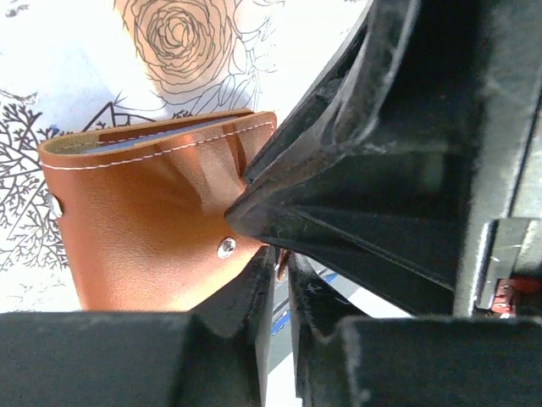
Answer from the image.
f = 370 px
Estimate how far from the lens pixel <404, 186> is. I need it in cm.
Looks like 7.7 centimetres.

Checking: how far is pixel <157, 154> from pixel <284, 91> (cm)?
About 6.2 centimetres, straight-line.

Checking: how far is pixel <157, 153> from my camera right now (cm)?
Approximately 10.6 centimetres.

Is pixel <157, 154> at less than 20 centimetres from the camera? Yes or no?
Yes.

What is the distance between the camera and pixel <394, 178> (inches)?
Close to 3.0 inches.

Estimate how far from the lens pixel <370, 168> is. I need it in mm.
Looks like 76 millimetres.

